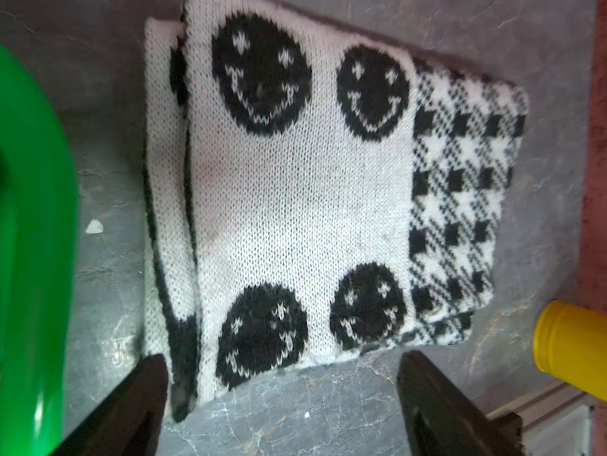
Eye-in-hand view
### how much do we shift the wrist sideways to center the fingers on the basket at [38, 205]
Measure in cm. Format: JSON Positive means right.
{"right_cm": -7.6}

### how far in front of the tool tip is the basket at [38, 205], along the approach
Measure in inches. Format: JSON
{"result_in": 0.8}

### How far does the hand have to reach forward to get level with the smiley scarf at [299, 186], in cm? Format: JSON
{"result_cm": 11.1}

